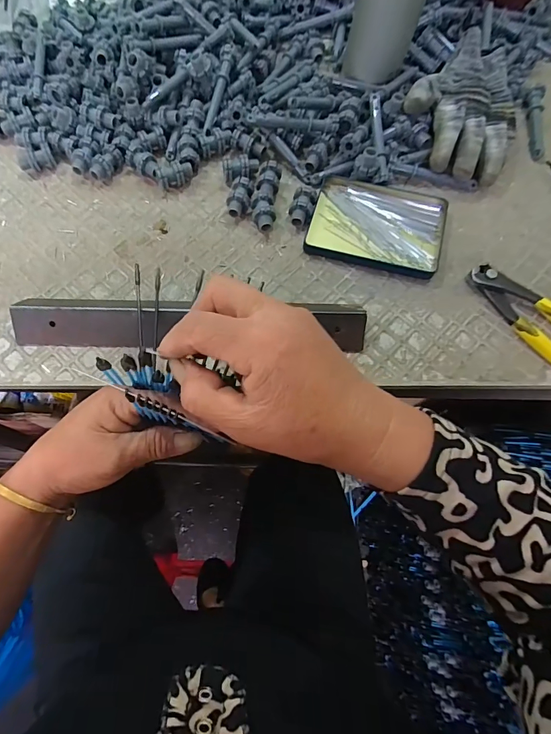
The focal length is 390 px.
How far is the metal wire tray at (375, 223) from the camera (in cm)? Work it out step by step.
Edges: (313, 212), (443, 241)
Real size ≈ 13.5 cm
Size in the image = sqrt((443 - 313)^2 + (241 - 212)^2) = 133 px
Distance = focal length * real size / size in the image = 390 * 13.5 / 133 = 39.6 cm
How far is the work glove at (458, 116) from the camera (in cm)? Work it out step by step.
Edges: (477, 26), (478, 185)
Real size ≈ 17.2 cm
Size in the image = sqrt((478 - 477)^2 + (185 - 26)^2) = 159 px
Distance = focal length * real size / size in the image = 390 * 17.2 / 159 = 42.2 cm
